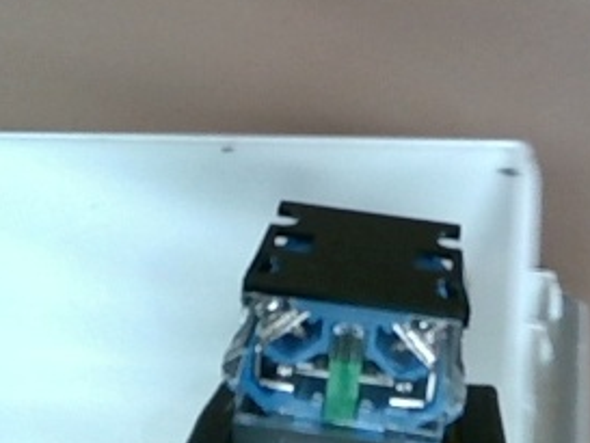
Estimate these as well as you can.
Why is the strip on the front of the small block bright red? The strip on the front of the block is green, not red.
The point at (243, 143) vs the point at (344, 225): how much deeper into the scene is the first? approximately 4.7 in
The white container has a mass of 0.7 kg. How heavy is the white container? The white container has a mass of 0.7 kg.
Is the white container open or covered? Open, with no cover on
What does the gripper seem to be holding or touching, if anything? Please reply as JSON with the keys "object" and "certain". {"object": "possibly a small blue, black and clear block with a green strip", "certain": false}
What is the distance between the camera and the point at (275, 65)? approximately 19.0 in
Between the point at (260, 266) and the spot at pixel (46, 297), which is at greater depth? the spot at pixel (46, 297)
what depth is the point at (225, 204) at approximately 11.2 in
